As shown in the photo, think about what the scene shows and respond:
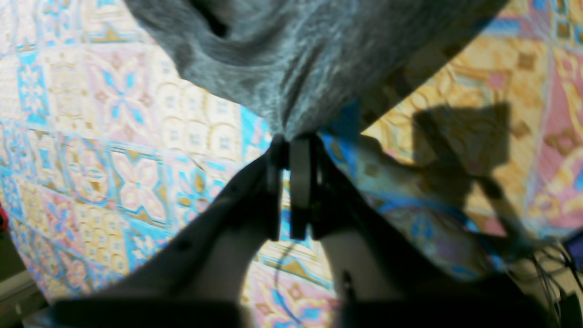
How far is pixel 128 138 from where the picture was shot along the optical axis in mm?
244

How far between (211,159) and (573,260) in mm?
239

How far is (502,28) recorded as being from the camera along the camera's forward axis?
11.6 centimetres

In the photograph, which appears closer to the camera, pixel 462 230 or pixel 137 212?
pixel 462 230

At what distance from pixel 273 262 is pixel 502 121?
0.184 metres

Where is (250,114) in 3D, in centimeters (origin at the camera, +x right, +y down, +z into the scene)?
(-3.4, -3.9, 18.3)

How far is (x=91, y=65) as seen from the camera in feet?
0.791

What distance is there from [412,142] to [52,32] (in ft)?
1.195

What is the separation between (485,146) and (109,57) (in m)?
0.303

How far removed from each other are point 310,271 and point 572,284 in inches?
6.10

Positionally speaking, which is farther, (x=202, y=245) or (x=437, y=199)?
(x=437, y=199)

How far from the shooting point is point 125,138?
0.246 meters

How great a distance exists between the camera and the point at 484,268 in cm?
14.7

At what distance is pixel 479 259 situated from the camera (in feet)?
0.482

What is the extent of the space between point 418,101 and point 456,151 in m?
0.035

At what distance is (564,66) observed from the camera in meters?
0.111

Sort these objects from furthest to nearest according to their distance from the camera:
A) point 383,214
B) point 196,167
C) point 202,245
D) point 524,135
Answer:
point 196,167 > point 383,214 > point 524,135 > point 202,245

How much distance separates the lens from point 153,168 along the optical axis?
0.240m

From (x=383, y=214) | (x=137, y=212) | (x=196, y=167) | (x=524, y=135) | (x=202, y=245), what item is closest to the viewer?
(x=202, y=245)

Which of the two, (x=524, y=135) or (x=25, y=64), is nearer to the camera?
(x=524, y=135)

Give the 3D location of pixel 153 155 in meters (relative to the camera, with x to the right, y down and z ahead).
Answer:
(-0.136, -0.011, 0.235)

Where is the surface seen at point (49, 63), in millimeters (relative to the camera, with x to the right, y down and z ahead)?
(-276, -116, 271)

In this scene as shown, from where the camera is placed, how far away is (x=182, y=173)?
225mm
